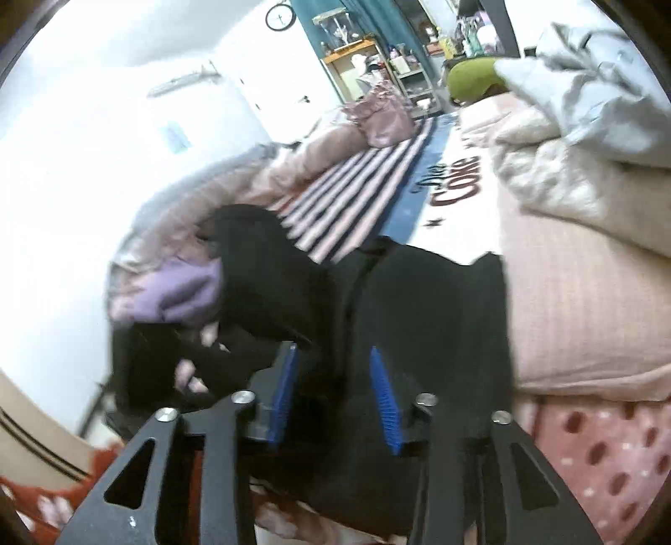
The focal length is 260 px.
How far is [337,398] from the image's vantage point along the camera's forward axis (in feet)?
0.761

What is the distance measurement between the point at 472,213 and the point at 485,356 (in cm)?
29.2

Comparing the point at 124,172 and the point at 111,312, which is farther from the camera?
the point at 124,172

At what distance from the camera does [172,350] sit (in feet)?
0.688

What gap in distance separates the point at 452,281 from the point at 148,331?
29.6 centimetres

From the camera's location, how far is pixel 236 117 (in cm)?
284.5

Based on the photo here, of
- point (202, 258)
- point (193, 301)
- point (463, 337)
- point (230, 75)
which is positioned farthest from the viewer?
point (230, 75)

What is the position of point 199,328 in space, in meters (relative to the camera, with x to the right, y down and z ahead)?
(-0.279, 0.093, 0.485)

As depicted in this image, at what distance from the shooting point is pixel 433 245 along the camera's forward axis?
1.216 feet

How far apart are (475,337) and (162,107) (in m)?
3.455

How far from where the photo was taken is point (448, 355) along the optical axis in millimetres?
198

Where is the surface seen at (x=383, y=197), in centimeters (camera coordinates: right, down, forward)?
(12.0, -20.3, 57.4)

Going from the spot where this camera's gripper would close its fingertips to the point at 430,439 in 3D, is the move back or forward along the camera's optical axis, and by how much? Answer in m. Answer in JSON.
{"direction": "back", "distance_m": 0.071}

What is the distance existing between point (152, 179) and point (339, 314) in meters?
2.841

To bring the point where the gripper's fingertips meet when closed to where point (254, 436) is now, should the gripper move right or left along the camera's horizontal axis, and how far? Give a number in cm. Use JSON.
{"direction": "left", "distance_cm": 2.4}

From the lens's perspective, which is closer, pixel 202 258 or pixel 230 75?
pixel 202 258

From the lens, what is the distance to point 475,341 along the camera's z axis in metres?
0.190

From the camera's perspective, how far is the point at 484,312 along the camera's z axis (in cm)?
20.1

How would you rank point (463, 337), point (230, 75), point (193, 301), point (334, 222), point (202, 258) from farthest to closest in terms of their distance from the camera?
point (230, 75) → point (202, 258) → point (334, 222) → point (193, 301) → point (463, 337)

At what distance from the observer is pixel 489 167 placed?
45.0 centimetres

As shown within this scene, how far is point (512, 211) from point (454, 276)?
0.138m

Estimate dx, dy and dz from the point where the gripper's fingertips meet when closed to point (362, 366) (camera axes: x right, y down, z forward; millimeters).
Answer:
(27, 43, 108)

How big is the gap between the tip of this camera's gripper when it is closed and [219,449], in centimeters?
8.3

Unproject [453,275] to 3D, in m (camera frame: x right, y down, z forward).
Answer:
(0.129, -0.008, 0.253)

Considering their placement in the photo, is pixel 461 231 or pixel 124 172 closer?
pixel 461 231

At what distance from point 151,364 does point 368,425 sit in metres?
0.198

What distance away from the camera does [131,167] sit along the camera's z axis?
1840 mm
